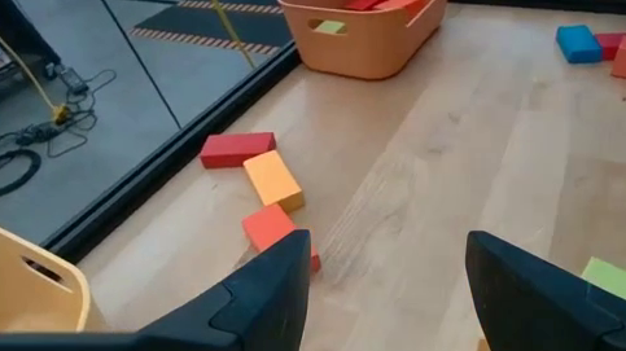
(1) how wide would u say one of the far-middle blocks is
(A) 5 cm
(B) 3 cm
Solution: (B)
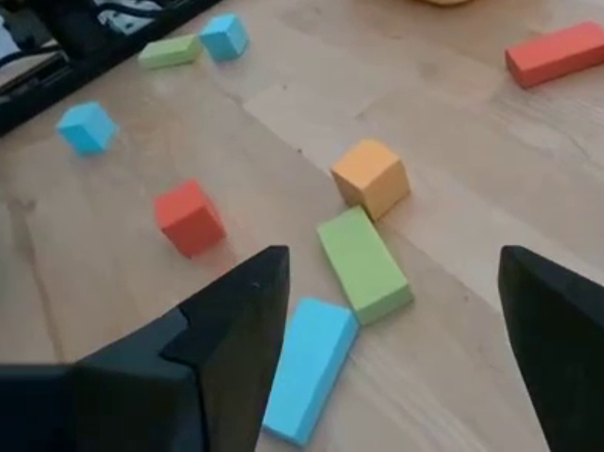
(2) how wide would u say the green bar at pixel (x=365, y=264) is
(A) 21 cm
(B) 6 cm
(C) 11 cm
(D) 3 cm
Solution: (D)
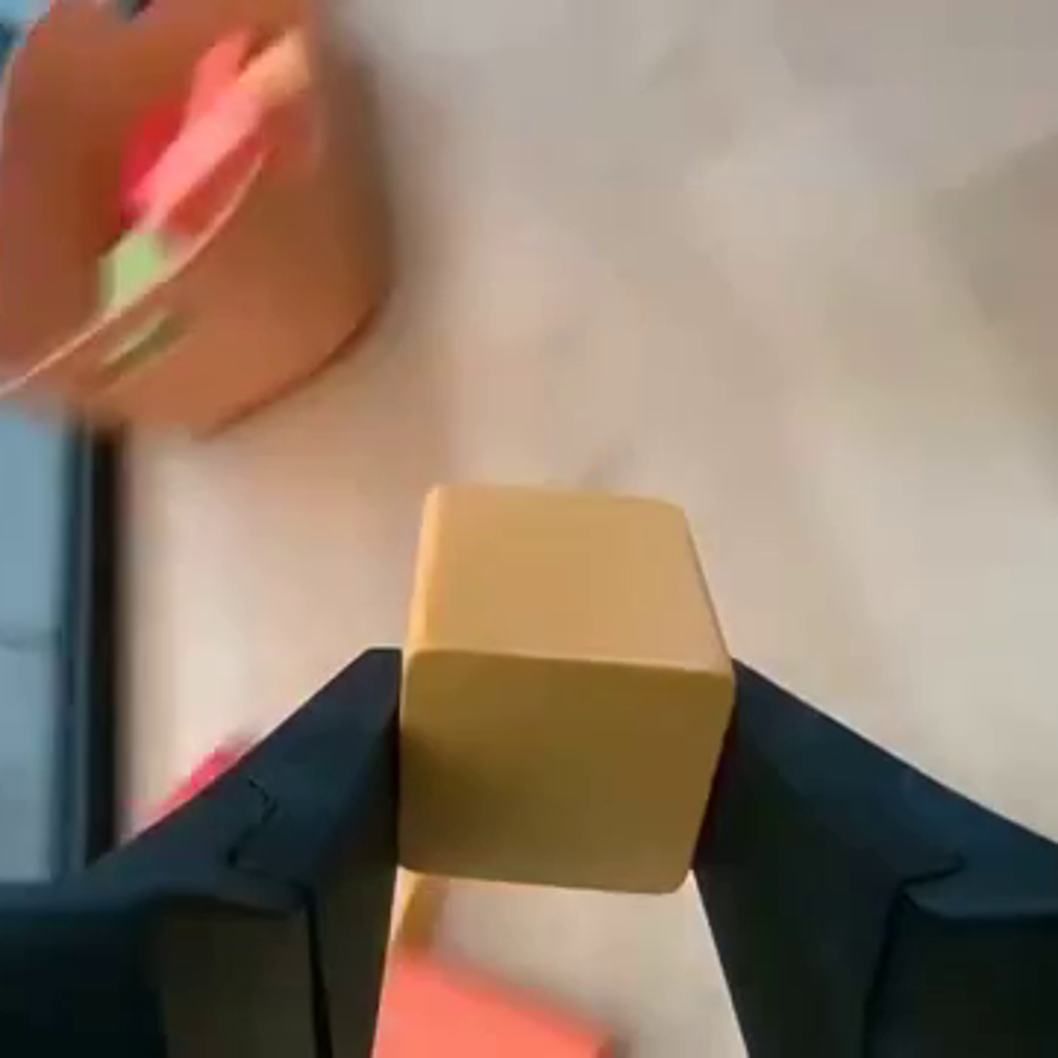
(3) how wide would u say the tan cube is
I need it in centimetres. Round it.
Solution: 3 cm
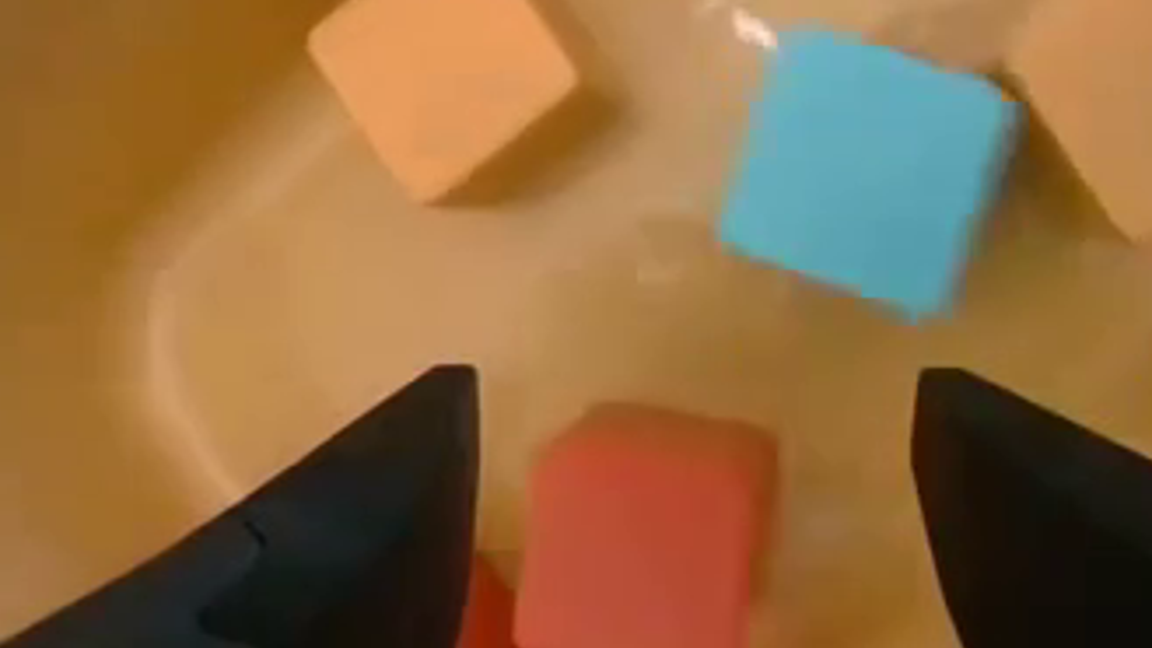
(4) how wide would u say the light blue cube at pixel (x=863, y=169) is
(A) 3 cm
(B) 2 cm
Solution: (A)
